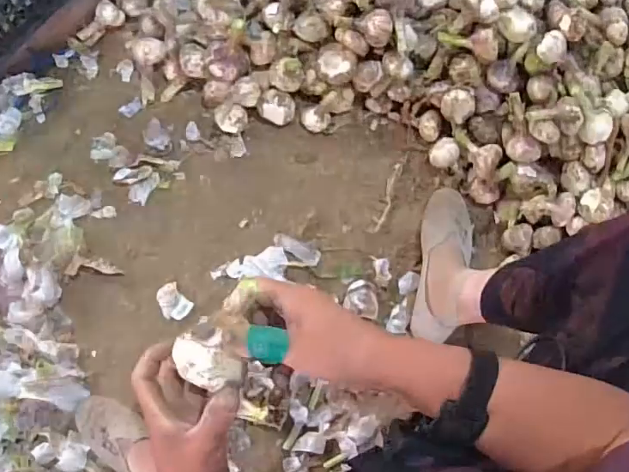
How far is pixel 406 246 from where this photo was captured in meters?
0.816

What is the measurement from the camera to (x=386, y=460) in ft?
1.248

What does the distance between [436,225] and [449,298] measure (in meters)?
0.119

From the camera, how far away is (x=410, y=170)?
83.7 cm

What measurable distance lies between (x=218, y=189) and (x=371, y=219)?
9.31 inches

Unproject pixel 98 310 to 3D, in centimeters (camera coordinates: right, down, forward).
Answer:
(-30.6, 11.0, 70.8)

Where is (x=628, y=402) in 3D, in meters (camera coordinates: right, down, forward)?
(0.226, 0.113, 0.308)

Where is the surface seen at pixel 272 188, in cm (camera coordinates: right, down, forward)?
(-6.4, -7.2, 79.7)

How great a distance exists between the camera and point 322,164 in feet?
2.689

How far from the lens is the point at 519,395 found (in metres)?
0.325

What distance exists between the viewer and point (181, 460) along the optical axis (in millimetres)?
338

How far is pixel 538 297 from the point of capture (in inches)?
21.84

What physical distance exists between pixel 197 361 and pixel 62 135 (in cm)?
59.6

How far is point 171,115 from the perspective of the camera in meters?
0.816

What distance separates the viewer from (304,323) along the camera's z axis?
35.3cm
